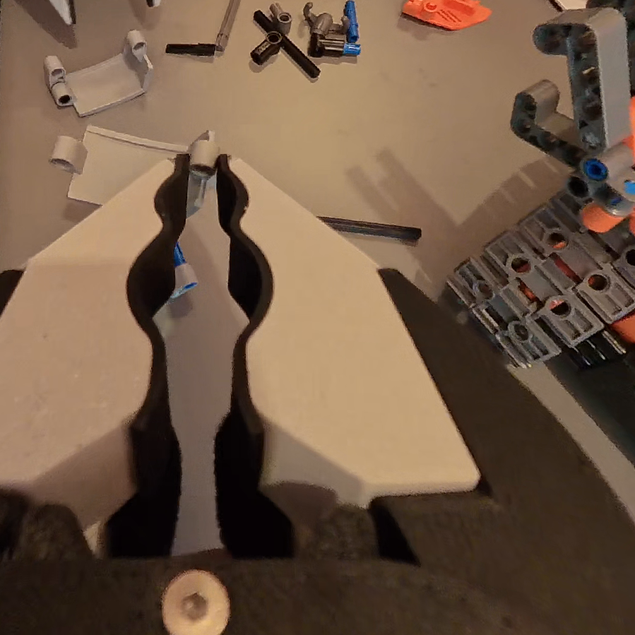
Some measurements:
I'd like the distance from the camera to the spot at pixel (279, 33). Tell me briefly. Approximately 25.1 centimeters.
Does the spot at pixel (285, 532) sit beyond the 50 centimeters mark from the camera? no
What is the distance between the camera and the spot at pixel (333, 431)? Answer in a sentence. Its depth is about 7.4 centimeters.
Distance from the spot at pixel (279, 33) to the spot at pixel (285, 532)? Answer in a sentence. They're about 20.7 centimeters apart.
Would you say the spot at pixel (235, 431) is behind the spot at pixel (264, 393), depth-wise, from the camera's view? yes
what is distance of the spot at pixel (405, 392) to the camera
Answer in a sentence. The depth is 8.0 centimeters.
Let me know the depth of the spot at pixel (525, 510). Tell me briefly. About 7.2 centimeters from the camera.
